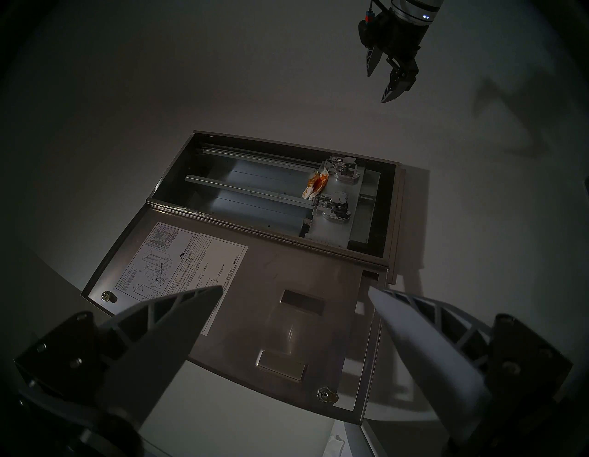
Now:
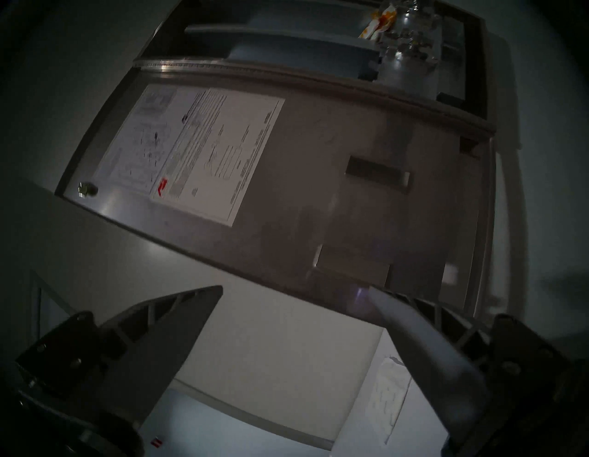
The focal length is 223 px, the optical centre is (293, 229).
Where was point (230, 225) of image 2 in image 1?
[205, 334]
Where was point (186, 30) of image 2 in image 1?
[185, 179]
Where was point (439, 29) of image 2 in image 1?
[359, 184]
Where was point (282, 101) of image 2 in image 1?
[246, 248]
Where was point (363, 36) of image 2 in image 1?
[304, 196]
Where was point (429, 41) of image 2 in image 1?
[348, 198]
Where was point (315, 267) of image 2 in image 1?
[257, 366]
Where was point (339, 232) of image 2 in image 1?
[274, 342]
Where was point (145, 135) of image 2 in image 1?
[154, 263]
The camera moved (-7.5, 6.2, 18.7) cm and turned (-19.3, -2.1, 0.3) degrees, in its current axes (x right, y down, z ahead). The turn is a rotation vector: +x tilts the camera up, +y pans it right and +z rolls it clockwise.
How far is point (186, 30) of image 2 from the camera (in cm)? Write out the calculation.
In image 1: (185, 179)
Lens distortion: too large to triangulate
Depth ~ 39.0 cm
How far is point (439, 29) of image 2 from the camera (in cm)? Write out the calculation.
In image 1: (359, 184)
Lens distortion: too large to triangulate
Depth ~ 31.3 cm
